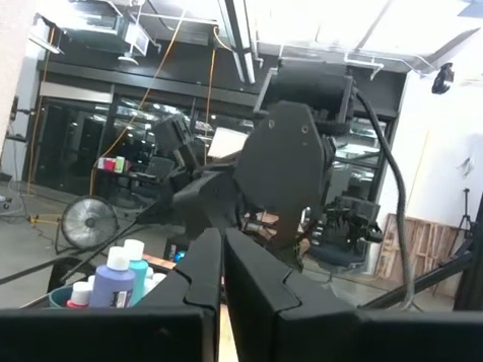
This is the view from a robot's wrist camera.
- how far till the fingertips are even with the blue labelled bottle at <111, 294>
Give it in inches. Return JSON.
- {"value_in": 9.0}
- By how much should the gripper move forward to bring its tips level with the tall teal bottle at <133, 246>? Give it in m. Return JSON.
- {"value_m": 0.301}
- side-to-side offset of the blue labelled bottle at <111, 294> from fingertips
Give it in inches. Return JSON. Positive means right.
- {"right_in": -4.6}
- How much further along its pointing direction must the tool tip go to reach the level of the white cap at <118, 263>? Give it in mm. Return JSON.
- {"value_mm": 256}
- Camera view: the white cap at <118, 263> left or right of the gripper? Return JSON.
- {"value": "left"}
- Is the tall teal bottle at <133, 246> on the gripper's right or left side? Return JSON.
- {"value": "left"}
